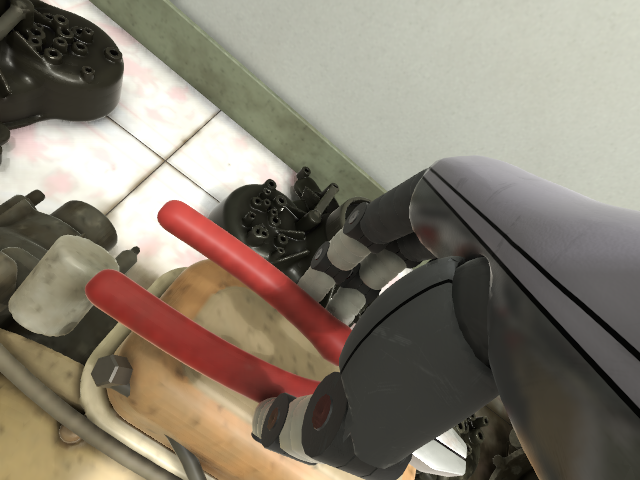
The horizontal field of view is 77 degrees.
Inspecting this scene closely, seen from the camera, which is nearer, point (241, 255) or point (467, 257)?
point (467, 257)

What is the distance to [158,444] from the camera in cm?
21.8

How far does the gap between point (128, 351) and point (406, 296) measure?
161mm

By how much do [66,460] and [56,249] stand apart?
0.106 meters

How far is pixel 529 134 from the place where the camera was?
59.2 cm

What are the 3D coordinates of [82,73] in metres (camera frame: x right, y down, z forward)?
(-0.296, -0.208, 0.505)

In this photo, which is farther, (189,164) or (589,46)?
(189,164)

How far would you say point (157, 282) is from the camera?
0.843 feet

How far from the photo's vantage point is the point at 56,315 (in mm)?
216

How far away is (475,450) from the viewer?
1.993 feet

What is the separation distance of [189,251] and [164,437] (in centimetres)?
39.0

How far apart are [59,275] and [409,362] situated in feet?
0.662

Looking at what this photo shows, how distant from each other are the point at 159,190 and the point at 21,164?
162 mm

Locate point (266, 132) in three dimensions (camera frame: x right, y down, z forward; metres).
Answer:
(-0.096, -0.194, 0.730)

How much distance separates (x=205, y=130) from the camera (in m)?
0.688

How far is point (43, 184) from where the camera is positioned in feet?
1.630

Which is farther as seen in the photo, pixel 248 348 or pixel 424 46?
pixel 424 46

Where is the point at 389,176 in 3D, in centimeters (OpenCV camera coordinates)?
(12.3, -11.3, 71.9)

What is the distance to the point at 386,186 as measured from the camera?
0.736 metres

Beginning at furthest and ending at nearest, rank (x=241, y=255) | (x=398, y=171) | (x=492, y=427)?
1. (x=492, y=427)
2. (x=398, y=171)
3. (x=241, y=255)

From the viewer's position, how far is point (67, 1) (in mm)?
644

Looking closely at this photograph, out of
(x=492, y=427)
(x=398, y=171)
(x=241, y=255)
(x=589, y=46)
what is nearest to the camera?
(x=241, y=255)

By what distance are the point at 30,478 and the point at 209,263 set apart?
0.131 metres
